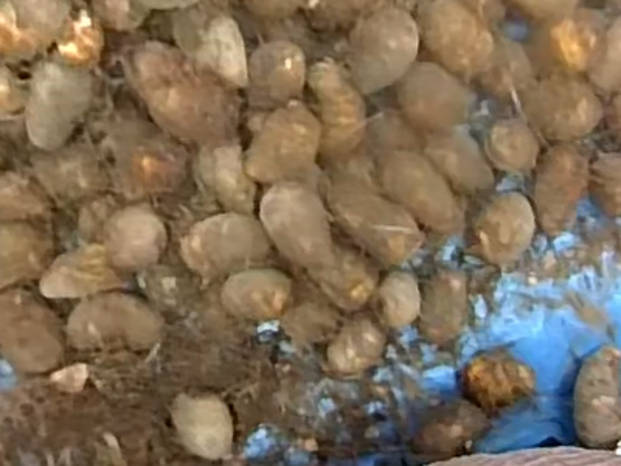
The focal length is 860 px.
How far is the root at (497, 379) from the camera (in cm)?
58.8
